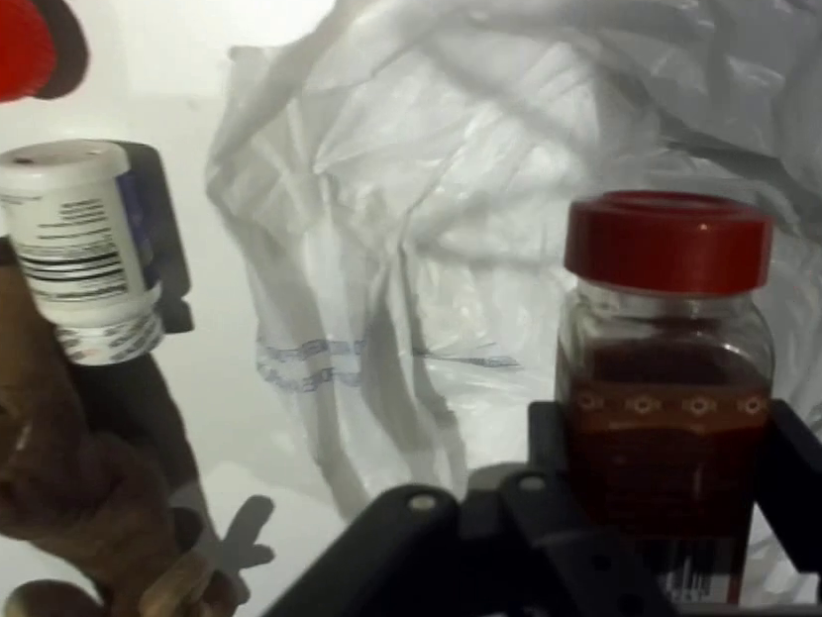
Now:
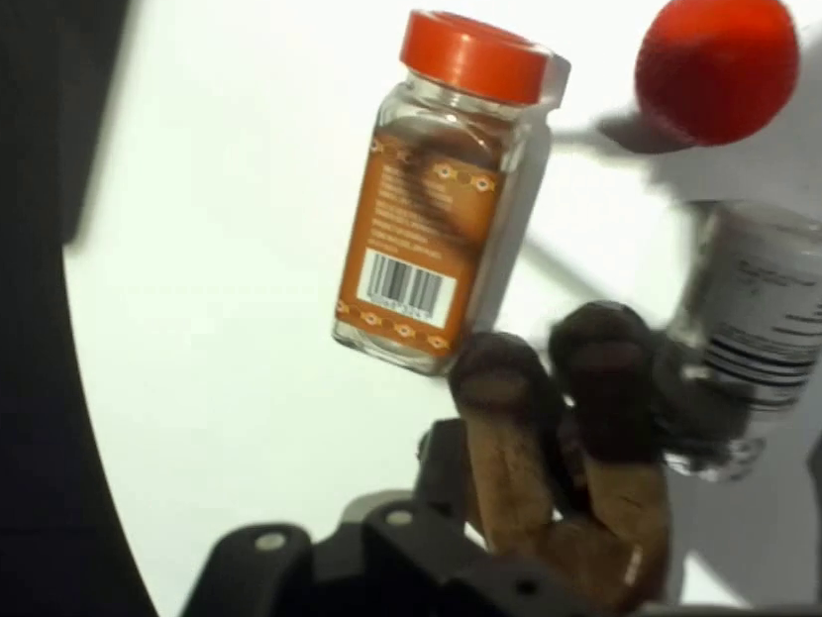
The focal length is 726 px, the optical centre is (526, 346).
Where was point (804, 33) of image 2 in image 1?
[74, 1]
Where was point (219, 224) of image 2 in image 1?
out of view
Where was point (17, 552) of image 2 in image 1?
out of view
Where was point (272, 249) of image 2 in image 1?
out of view
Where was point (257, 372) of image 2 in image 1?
out of view
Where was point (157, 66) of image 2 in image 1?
out of view
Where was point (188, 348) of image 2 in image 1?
out of view
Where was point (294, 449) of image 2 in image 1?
out of view
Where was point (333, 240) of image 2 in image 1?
out of view
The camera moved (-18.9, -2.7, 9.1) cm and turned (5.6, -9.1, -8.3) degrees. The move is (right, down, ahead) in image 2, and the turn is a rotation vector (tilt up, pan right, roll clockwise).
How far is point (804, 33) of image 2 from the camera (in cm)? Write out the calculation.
In image 1: (74, 1)
Lens distortion: small
With the camera's turn undone = (74, 1) rotated by (-5.6, 9.1, 8.3) degrees = (277, 59)
Shift in x = 277 - 804 = -527 px
Pixels from centre = 277 - 526 = -249 px
Depth = (focal length × move right - pixels from centre × move ahead) / shift = (726 × (-18.9) - (-249) × 9.1) / (-527) = (-13721.4 - (-2265.9)) / (-527) = -11455.5 / (-527) = 21.7 cm
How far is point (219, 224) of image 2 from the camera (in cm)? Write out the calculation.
In image 1: out of view, so can't triangulate
Depth by eye ≈ 28.6 cm
